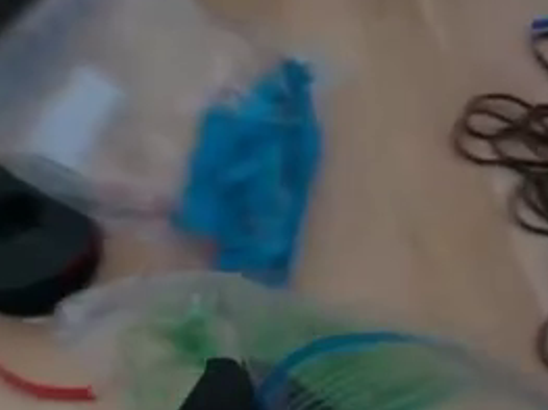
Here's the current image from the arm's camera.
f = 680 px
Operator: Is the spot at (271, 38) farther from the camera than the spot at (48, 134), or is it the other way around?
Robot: the spot at (271, 38)
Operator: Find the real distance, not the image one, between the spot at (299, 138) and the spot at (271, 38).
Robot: ~96mm
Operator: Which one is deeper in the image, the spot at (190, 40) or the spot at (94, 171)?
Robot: the spot at (190, 40)
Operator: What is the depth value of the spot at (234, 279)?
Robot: ~295mm
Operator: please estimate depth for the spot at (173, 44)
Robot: ~319mm
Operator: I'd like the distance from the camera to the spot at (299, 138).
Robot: ~321mm
